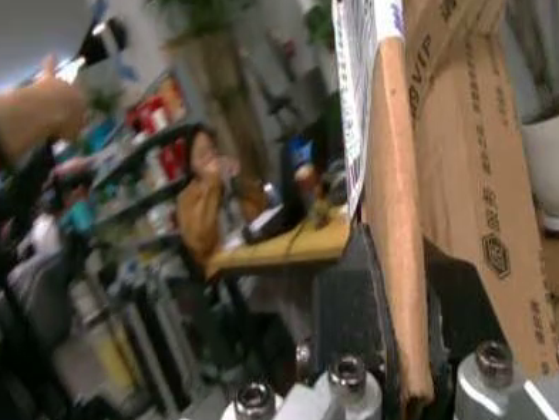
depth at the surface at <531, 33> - 2.2 meters
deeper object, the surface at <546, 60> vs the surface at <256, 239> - The surface at <546, 60>
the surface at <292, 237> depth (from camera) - 1.7 meters
